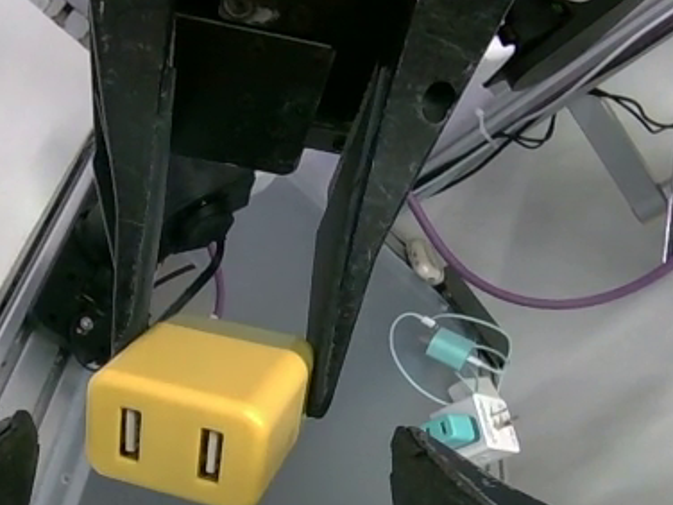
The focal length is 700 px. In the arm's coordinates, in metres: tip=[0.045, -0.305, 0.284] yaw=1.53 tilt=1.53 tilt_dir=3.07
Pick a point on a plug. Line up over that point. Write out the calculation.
Plug: pixel (197, 407)
Going straight down, the gripper lands at: (213, 436)
Gap right in the picture ≈ -0.009 m
Gap up in the picture ≈ 0.001 m
Picture right, in the arm's axes = (cos(yaw), sin(yaw)) = (cos(1.53), sin(1.53)) = (0.041, 0.999)
Picture up, in the arm's axes = (-sin(yaw), cos(yaw)) = (-0.999, 0.041)
Move = gap right * picture right + gap up * picture up = -0.009 * (0.041, 0.999) + 0.001 * (-0.999, 0.041) = (-0.001, -0.009) m
Target = tip + move = (0.045, -0.305) + (-0.001, -0.009) = (0.044, -0.314) m
Length of the move = sqrt((-0.001)^2 + (-0.009)^2) = 0.009 m
Lined up to begin with (within 0.02 m)? 0.009 < 0.02, so yes
